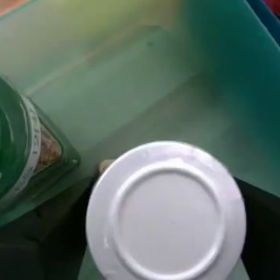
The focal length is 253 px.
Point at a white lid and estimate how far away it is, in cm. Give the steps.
Pixel: (165, 210)
Edge pixels: (87, 210), (245, 210)
Size in pixels = 245 - 87 = 158 px
Physical size: about 4.6 cm
Depth = focal length * physical size / size in pixels = 253 * 4.6 / 158 = 7.4 cm
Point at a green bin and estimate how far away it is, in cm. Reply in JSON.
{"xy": [141, 86], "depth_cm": 18.2}
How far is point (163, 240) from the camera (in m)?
0.070
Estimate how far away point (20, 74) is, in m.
0.174
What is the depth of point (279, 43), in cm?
12.8
